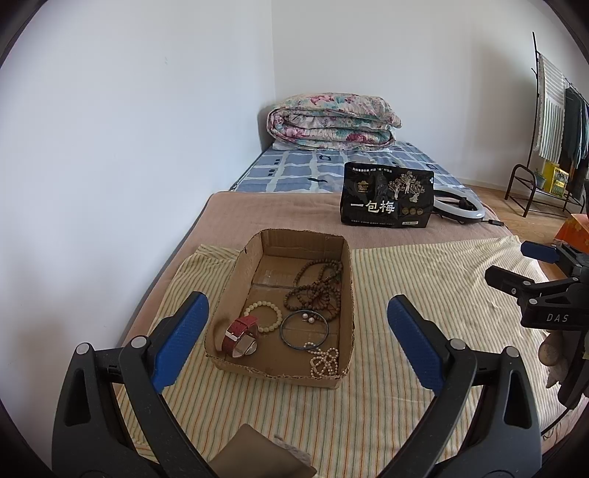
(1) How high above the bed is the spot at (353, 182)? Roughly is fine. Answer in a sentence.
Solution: The spot at (353, 182) is 10 cm above the bed.
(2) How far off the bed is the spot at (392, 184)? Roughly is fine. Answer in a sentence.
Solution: Relative to the bed, the height of the spot at (392, 184) is 10 cm.
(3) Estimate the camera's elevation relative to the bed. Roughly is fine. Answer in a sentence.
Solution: The camera is 30 cm above the bed.
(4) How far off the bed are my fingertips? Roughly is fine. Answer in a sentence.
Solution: The tool tip's height over the bed is 20 cm.
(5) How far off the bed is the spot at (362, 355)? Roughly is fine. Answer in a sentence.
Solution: Measured up from the bed, the spot at (362, 355) is at 0 cm.
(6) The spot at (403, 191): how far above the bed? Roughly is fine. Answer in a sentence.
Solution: The spot at (403, 191) is 8 cm above the bed.
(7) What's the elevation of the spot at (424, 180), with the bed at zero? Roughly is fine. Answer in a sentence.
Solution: The spot at (424, 180) is 12 cm above the bed.
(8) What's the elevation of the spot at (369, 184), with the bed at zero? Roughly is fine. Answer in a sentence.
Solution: The spot at (369, 184) is 9 cm above the bed.
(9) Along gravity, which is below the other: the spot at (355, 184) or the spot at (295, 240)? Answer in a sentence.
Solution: Of the spot at (355, 184) and the spot at (295, 240), the spot at (295, 240) is lower.
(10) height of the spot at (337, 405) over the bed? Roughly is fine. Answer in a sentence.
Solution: Measured up from the bed, the spot at (337, 405) is at 0 cm.
